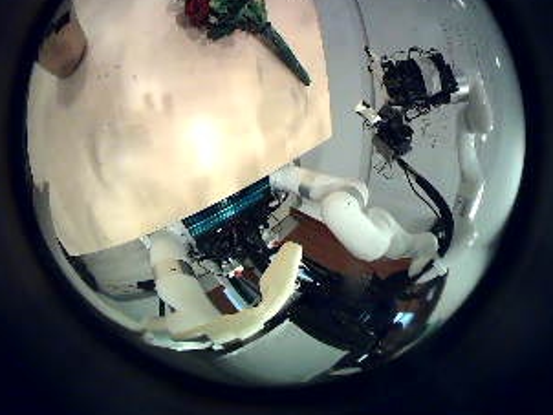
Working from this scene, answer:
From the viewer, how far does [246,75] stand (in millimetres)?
238

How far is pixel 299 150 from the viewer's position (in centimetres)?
53.2

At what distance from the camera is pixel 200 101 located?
216 mm

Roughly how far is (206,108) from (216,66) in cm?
10.9

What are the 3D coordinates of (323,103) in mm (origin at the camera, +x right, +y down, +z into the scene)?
(238, -468, 511)

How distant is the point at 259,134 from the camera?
36.5cm

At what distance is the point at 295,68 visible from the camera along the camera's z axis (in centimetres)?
29.0

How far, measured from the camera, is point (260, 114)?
1.089 feet

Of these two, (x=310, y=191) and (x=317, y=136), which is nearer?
(x=310, y=191)

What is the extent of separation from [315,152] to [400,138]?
1.31 meters

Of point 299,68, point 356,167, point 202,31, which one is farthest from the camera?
point 356,167

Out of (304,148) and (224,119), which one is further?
(304,148)

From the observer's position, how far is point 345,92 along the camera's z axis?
29.84 inches

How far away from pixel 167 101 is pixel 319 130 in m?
0.62

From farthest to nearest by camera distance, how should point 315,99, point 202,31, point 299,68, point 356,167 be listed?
point 356,167 → point 315,99 → point 299,68 → point 202,31

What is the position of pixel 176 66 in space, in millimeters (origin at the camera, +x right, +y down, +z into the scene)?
(-216, -250, 137)

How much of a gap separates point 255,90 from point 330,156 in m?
1.22

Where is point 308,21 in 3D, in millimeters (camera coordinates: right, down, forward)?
(161, -741, 203)

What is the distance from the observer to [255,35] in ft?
0.56

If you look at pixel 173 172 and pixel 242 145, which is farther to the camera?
pixel 242 145

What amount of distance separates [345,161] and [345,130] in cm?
31.9

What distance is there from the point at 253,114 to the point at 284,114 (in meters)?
0.13

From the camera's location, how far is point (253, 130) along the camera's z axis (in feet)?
1.14
